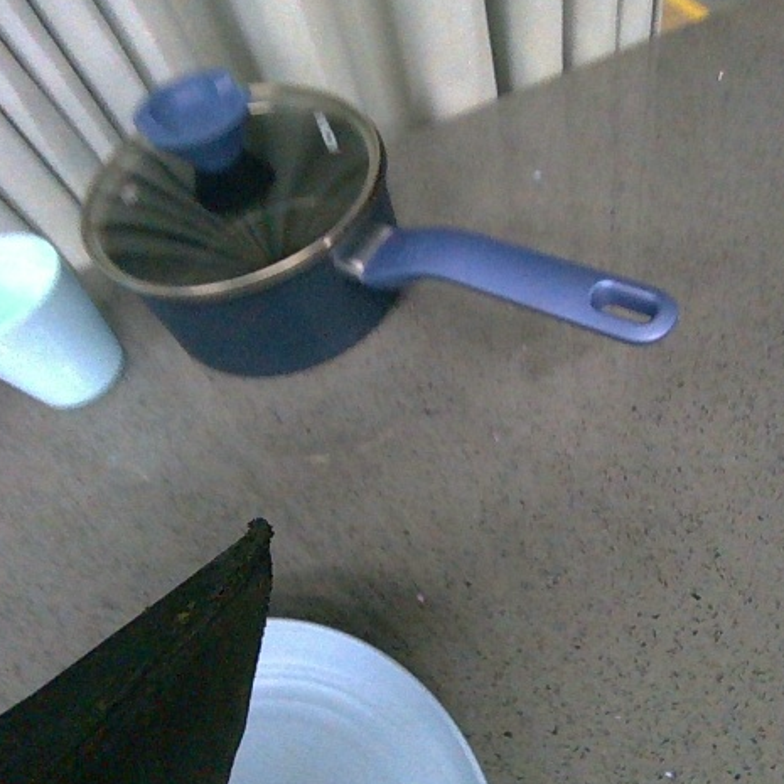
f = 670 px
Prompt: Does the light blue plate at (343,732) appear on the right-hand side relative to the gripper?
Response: no

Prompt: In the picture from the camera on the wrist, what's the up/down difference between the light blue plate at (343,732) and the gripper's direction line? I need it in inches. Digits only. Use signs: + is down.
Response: 7.6

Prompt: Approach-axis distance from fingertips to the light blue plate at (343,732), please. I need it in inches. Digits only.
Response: 3.9

